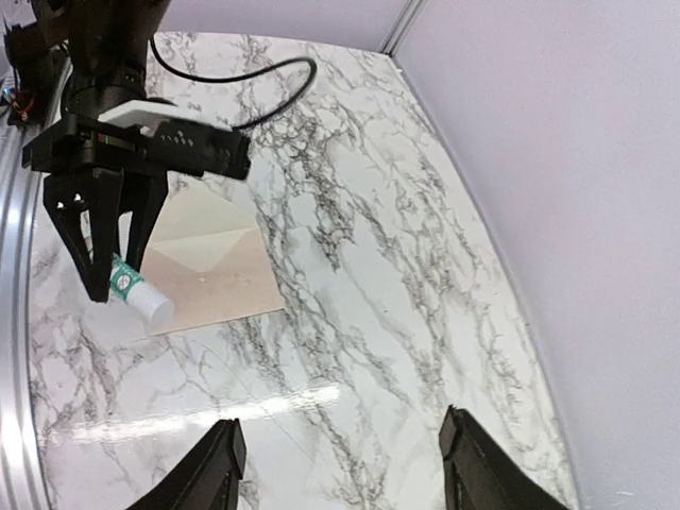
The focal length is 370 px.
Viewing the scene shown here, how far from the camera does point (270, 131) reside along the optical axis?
552 millimetres

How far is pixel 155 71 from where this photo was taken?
1.745 feet

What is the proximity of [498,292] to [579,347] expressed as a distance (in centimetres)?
17.2

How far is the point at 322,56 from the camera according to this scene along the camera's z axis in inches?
28.08

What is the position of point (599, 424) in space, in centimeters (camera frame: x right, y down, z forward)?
(44.0, 28.1, 44.3)

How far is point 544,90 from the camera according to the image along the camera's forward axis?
1.675 feet

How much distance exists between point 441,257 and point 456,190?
0.549 feet

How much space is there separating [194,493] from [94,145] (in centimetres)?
18.2

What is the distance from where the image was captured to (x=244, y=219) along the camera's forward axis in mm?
461

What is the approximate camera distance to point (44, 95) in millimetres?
423

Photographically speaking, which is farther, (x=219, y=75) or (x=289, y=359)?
(x=219, y=75)

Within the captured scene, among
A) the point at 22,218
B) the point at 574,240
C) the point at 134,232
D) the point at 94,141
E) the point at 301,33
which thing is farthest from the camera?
the point at 301,33

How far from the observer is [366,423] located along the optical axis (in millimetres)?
393

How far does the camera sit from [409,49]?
0.804 m

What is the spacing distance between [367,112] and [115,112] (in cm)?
55.6

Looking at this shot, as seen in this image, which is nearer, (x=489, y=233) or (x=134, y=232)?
(x=134, y=232)

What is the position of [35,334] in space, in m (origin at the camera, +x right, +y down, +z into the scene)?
(-0.320, 0.088, 0.300)

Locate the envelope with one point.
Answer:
[196, 240]
